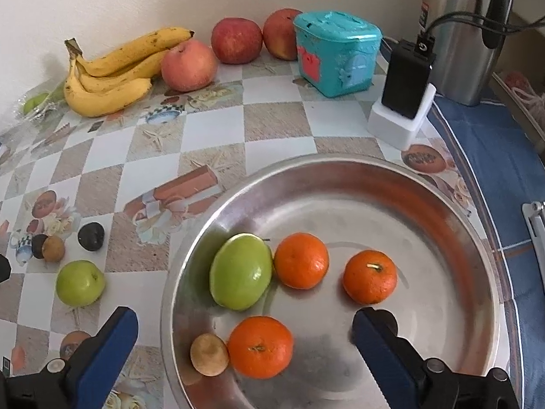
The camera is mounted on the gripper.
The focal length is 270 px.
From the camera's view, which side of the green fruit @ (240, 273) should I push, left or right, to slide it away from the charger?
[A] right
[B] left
A
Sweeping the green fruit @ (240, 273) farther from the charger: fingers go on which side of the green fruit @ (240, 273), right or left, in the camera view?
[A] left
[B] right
B
